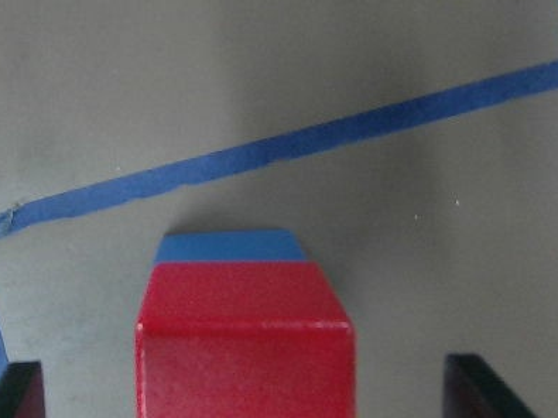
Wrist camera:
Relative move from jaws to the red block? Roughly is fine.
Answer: Right 1 millimetre / up 13 millimetres / back 13 millimetres
